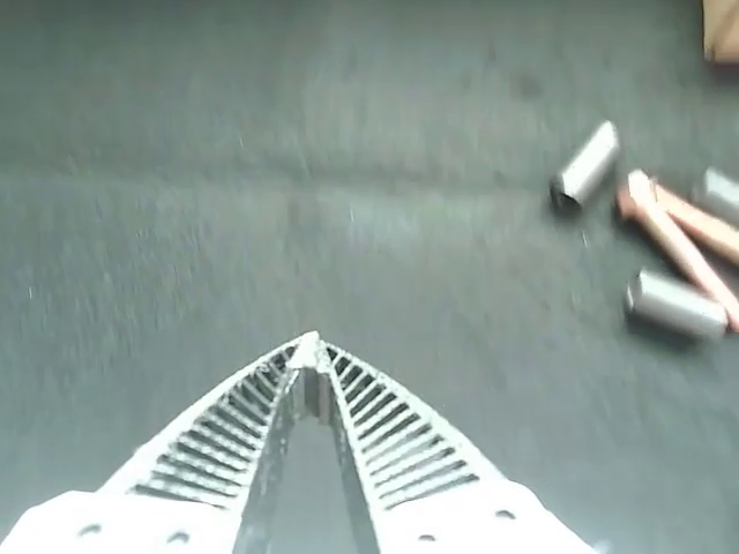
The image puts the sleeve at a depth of 24.0 centimeters.
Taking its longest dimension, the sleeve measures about 4.5 centimeters.
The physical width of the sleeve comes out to 1.8 centimeters.
